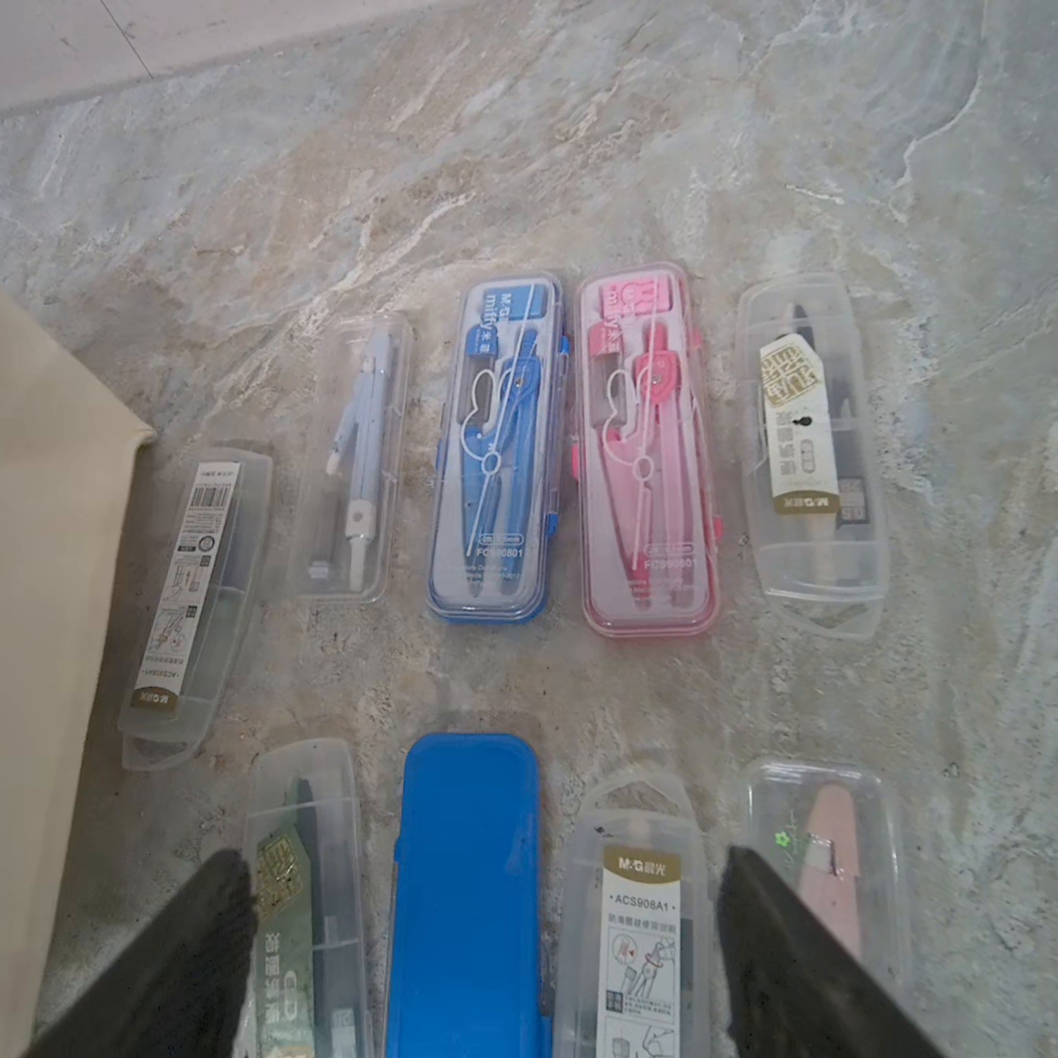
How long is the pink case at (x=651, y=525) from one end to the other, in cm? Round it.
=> I'd guess 15 cm.
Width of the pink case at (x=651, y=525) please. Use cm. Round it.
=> 5 cm
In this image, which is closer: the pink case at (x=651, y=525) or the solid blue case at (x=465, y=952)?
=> The solid blue case is closer to the camera.
